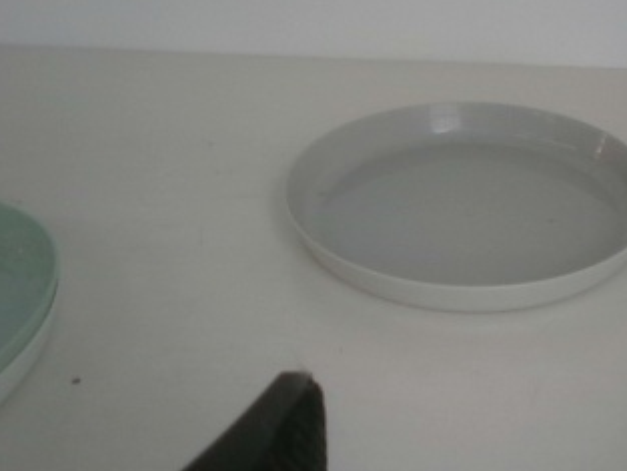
<question>Compute the norm of the vector from pixel x=473, y=365 to pixel x=473, y=407. Report lengths in cm. Tell me briefly.</question>
<answer>Going straight from pixel x=473, y=365 to pixel x=473, y=407 covers 2.4 cm.</answer>
<question>pixel x=387, y=451 or pixel x=99, y=269 nearer to camera
Tell me briefly.</question>
<answer>Of pixel x=99, y=269 and pixel x=387, y=451, the one nearer the lens is pixel x=387, y=451.</answer>
<question>Tell me: pixel x=473, y=407 or pixel x=331, y=323, which is nearer the camera? Tell me briefly.</question>
<answer>Of pixel x=473, y=407 and pixel x=331, y=323, the one in front from the camera's view is pixel x=473, y=407.</answer>
